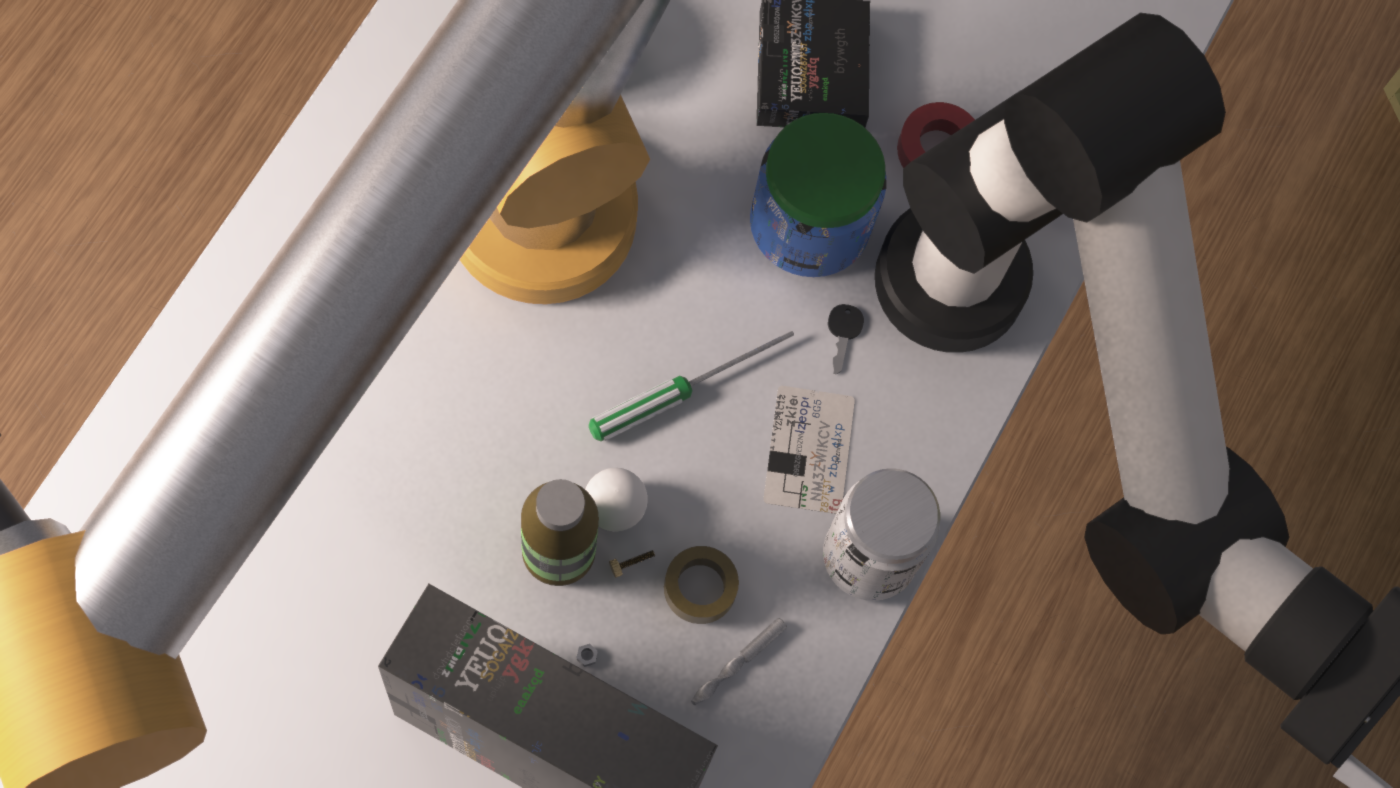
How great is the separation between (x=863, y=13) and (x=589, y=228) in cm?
26.5

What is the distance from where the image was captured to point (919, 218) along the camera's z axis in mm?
1427

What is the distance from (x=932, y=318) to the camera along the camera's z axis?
1.523 metres

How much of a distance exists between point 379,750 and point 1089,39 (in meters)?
0.732

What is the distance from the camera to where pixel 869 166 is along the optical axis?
1486mm

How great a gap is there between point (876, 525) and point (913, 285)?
211 mm

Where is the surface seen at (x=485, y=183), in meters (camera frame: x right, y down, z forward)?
(-0.108, -0.106, 1.114)

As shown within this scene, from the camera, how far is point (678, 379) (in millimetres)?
1516

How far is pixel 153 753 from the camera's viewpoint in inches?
44.08

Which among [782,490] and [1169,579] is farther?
[782,490]

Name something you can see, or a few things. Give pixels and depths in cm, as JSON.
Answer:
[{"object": "bottle", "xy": [559, 532], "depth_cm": 138.8}, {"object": "screwdriver", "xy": [658, 399], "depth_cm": 150.8}]

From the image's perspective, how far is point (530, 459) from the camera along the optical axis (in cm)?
150.7

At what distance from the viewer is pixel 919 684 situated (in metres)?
2.425

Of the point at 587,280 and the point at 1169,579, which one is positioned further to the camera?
the point at 587,280

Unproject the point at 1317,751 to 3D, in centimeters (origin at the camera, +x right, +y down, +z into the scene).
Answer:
(36.0, 20.9, 128.8)

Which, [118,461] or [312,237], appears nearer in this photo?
[312,237]

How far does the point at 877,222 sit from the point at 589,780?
19.57 inches

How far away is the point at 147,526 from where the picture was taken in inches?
43.00
